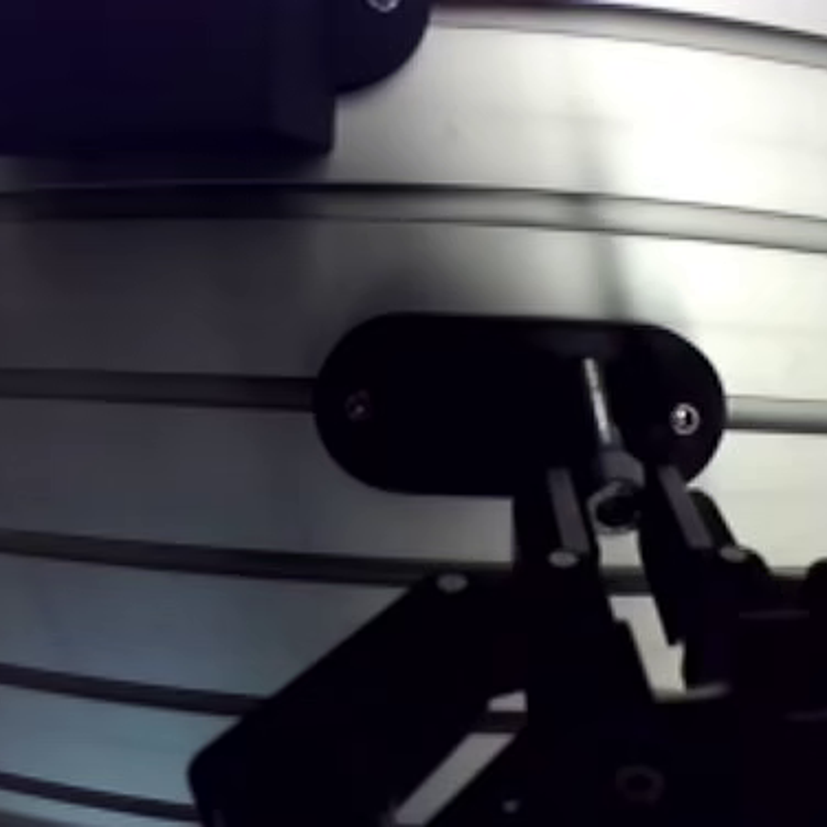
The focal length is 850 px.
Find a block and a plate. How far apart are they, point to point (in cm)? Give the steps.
Block: pixel (117, 80), depth ≈ 12.9 cm
Plate: pixel (458, 408), depth ≈ 20.4 cm
Gap in the image plane ≈ 8.1 cm
Depth gap = 20.4 − 12.9 = 7.5 cm
Total distance = √(gap in the image plane² + depth gap²) = √(8.1² + 7.5²) = 11.0 cm
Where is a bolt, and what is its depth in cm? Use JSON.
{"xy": [594, 401], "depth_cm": 19.2}
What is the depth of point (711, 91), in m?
0.196
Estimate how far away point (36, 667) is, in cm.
24.1
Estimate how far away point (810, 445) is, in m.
0.222
